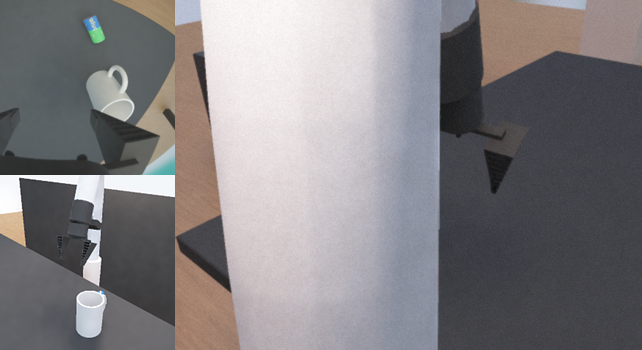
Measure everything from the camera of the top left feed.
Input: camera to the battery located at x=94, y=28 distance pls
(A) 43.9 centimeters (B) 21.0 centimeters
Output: (B) 21.0 centimeters
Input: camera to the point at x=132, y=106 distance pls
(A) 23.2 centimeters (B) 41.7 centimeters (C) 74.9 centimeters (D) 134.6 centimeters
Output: (A) 23.2 centimeters
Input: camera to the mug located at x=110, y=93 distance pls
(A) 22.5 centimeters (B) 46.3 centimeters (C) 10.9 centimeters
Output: (A) 22.5 centimeters
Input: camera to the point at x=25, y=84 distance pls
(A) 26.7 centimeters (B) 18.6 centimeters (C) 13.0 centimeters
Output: (A) 26.7 centimeters
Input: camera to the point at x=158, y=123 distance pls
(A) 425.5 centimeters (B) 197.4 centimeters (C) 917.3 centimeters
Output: (B) 197.4 centimeters
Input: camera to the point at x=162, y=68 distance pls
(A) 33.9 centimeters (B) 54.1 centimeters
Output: (A) 33.9 centimeters
